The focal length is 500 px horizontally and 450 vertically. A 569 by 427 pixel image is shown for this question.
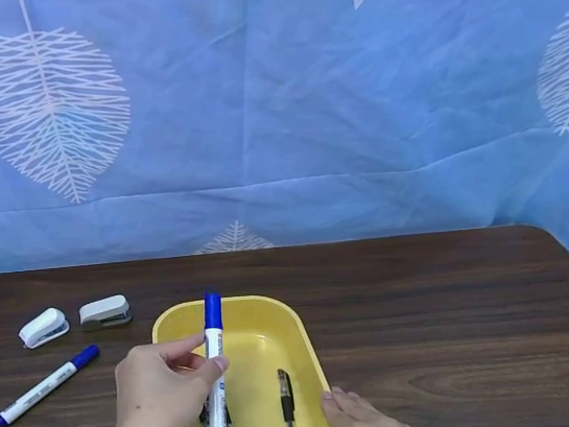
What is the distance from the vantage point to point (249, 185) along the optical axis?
63.8cm

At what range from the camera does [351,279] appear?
70.2cm

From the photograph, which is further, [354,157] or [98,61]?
[354,157]

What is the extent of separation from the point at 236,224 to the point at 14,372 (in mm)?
355

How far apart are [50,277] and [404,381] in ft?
1.573

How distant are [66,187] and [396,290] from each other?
1.448 feet

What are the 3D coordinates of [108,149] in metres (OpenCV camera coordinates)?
(-0.195, -0.084, 0.547)

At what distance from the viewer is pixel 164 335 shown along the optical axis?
52.4cm

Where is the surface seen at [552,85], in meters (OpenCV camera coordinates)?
(0.297, -0.160, 0.711)

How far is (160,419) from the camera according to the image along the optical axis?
0.331 metres

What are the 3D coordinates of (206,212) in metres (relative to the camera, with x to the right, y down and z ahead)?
(-0.099, -0.003, 0.653)

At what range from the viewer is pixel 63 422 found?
486 mm

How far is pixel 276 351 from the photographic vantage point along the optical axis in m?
0.582

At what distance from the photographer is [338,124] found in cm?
59.5

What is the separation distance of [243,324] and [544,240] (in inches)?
17.71

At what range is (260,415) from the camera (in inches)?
20.49

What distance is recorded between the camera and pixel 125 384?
0.353 meters

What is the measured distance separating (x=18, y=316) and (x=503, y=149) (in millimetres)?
678

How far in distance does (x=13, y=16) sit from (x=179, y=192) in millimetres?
282
